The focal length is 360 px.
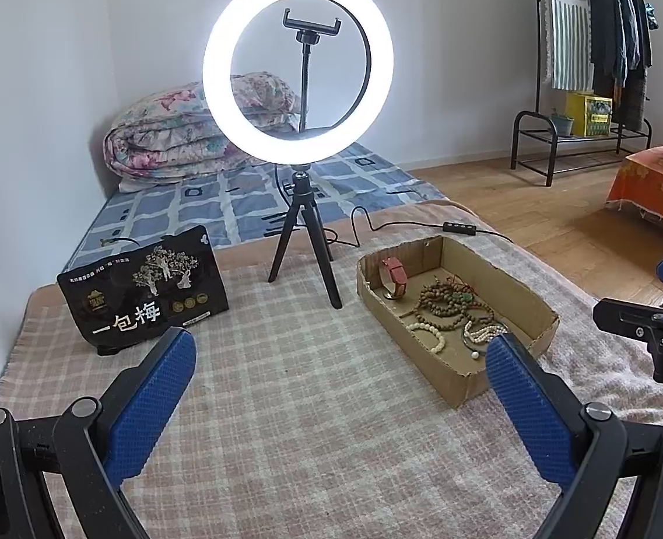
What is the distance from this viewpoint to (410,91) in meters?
1.76

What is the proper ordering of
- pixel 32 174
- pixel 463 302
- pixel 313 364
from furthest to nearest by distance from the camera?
pixel 32 174 → pixel 463 302 → pixel 313 364

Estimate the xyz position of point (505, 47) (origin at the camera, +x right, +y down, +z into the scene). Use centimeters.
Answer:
(111.0, -137.1, 175.4)

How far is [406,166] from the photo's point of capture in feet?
6.54

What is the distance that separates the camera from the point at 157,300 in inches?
18.78

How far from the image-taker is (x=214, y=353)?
468 millimetres

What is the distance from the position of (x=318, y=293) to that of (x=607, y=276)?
109.6 centimetres

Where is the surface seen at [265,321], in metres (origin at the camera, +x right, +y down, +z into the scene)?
(-0.097, 0.078, 0.521)

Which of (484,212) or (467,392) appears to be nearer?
(467,392)

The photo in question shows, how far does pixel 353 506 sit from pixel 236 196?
87.9 centimetres

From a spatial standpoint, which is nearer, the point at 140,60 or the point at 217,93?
the point at 217,93

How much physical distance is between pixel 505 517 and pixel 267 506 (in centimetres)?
22.4

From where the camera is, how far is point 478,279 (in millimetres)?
513

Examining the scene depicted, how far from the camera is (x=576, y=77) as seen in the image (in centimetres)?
154.9

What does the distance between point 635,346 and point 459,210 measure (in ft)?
1.68

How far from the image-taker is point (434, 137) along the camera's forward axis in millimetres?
1951

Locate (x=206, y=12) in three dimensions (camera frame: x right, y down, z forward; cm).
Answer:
(-57.5, -113.2, 123.7)

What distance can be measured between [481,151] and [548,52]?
803 millimetres

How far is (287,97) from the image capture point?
1135mm

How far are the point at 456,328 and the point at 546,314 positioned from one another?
12.5 centimetres

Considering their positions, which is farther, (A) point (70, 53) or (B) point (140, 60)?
(B) point (140, 60)

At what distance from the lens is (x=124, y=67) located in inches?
48.70

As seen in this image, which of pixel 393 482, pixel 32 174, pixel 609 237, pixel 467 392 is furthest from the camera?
pixel 609 237
